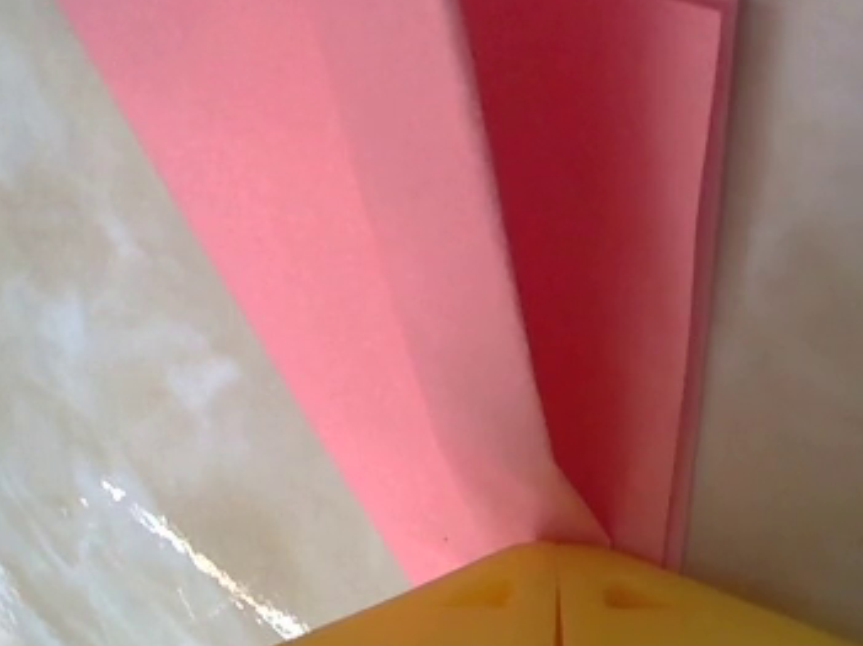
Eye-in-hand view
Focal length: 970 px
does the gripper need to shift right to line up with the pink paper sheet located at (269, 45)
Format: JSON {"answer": false}
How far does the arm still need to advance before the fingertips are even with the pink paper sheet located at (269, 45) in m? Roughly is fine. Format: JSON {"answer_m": 0.02}
